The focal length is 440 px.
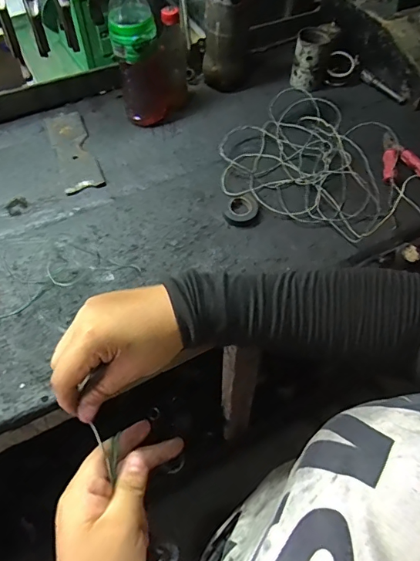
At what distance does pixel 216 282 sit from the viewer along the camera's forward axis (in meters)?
0.352

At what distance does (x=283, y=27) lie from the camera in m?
1.035

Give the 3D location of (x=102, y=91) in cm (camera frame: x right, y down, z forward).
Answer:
(-23.3, -40.7, 90.6)

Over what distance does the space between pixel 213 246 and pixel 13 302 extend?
31.2cm

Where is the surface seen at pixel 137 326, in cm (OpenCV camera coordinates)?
(-5.2, 3.2, 32.0)

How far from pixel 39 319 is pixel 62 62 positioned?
0.707 meters

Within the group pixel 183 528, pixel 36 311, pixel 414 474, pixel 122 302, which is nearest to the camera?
pixel 414 474

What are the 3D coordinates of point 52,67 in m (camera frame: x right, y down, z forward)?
(-0.389, -0.526, 1.034)

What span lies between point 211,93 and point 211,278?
2.311 feet

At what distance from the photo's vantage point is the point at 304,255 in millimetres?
688

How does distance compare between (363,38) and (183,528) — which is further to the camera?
(183,528)

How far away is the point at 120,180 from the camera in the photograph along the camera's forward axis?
775 mm

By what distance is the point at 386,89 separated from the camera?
2.901ft

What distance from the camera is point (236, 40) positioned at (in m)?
0.812

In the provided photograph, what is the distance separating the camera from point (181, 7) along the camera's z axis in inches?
31.10

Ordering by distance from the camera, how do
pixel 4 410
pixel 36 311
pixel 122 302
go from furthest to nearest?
pixel 36 311
pixel 4 410
pixel 122 302

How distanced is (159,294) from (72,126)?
639 millimetres

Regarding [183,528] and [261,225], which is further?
[183,528]

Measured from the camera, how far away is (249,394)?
1078 millimetres

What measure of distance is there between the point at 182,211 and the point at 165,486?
2.579ft

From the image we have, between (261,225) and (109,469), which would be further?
(261,225)

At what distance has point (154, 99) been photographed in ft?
2.659

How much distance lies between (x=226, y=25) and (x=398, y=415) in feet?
2.524
